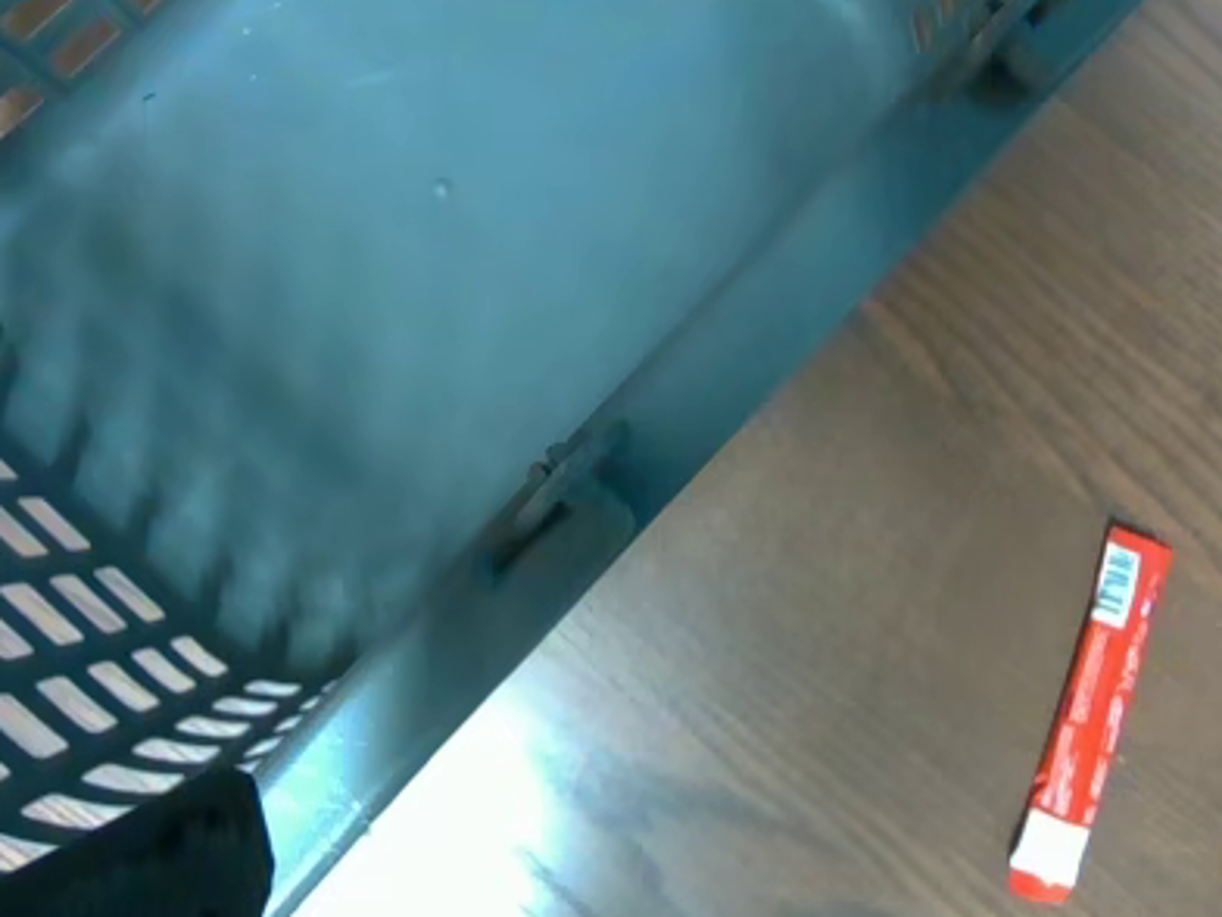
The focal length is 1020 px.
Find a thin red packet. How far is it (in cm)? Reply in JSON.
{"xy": [1048, 849], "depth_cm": 42.2}
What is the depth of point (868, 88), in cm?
43.5
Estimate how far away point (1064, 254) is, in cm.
44.7
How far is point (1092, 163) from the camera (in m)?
0.45
